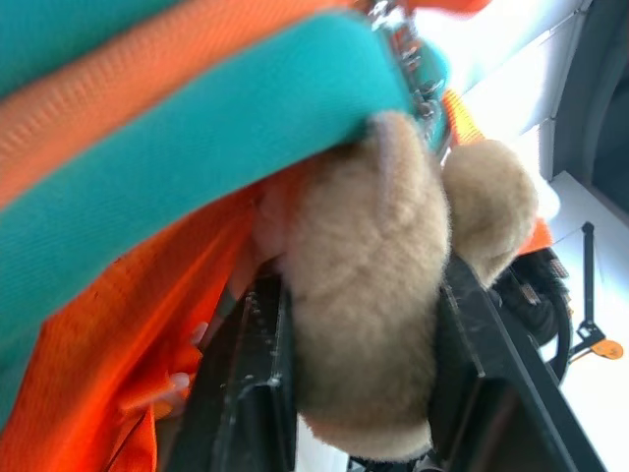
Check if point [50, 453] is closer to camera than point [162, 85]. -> no
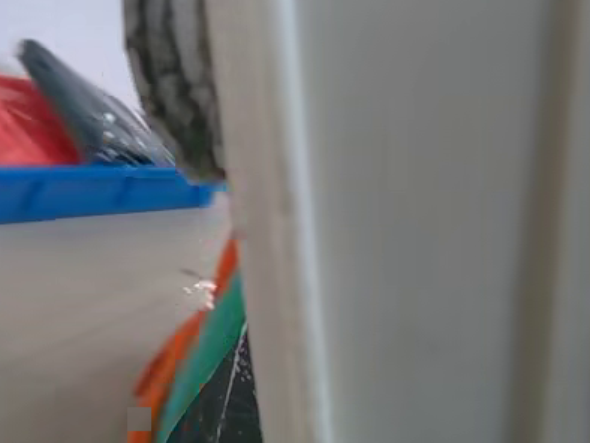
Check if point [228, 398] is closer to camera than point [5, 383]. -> yes
